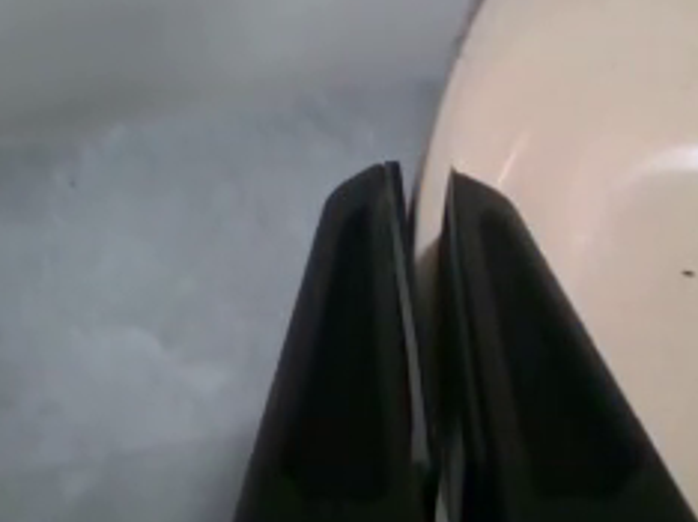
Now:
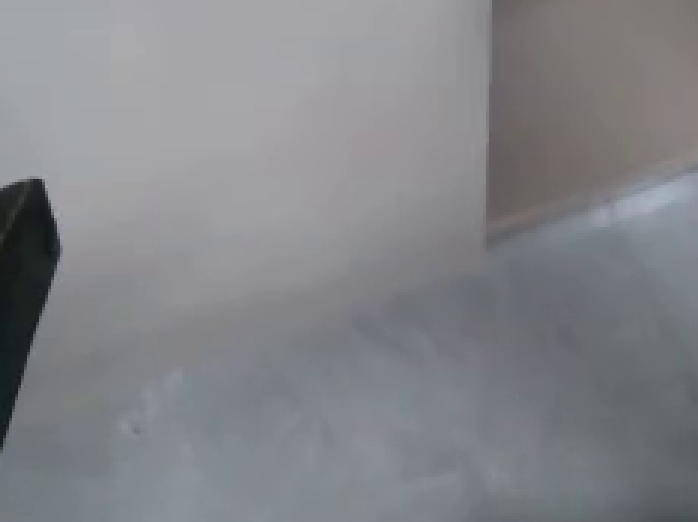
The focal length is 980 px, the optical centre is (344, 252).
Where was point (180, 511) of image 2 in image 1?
[108, 265]
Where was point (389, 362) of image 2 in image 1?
[329, 149]
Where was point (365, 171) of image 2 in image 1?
out of view
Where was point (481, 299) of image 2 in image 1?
[426, 102]
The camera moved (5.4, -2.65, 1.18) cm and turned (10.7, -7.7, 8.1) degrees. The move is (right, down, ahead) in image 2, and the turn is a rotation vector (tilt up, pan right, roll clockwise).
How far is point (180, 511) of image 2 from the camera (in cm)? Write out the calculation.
In image 1: (108, 265)
Lens distortion: small
Corrected for the turn = (108, 265) rotated by (-10.7, 7.7, -8.1) degrees = (257, 472)
Parallax in x = 257 - 180 = 77 px
Pixels from centre = 257 - 344 = -87 px
Depth = (focal length * move right - pixels from centre * move ahead) / parallax = (980 * 5.4 - (-87) * 1.18) / 77 = (5292 - (-102.66)) / 77 = 5394.66 / 77 = 70.1 cm
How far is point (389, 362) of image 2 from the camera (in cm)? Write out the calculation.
In image 1: (329, 149)
Lens distortion: small
Corrected for the turn = (329, 149) rotated by (-10.7, 7.7, -8.1) degrees = (460, 326)
Parallax in x = 460 - 389 = 71 px
Pixels from centre = 460 - 344 = 116 px
Depth = (focal length * move right - pixels from centre * move ahead) / parallax = (980 * 5.4 - 116 * 1.18) / 71 = (5292 - 136.88) / 71 = 5155.12 / 71 = 72.6 cm
